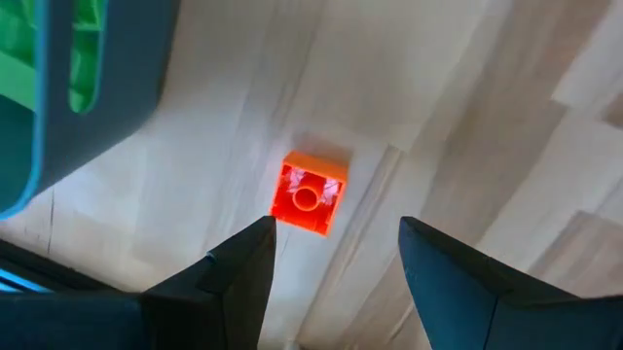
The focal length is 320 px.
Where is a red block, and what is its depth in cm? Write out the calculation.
Location: (309, 194)
Endpoints: (296, 226), (320, 154)
Span in pixels = sqrt((320 - 296)^2 + (226 - 154)^2) = 76 px
Actual span ≈ 4.0 cm
Depth = focal length * actual span / span in pixels = 320 * 4.0 / 76 = 16.8 cm
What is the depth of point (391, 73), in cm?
14.8
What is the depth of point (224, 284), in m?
0.062
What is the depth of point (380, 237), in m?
0.178
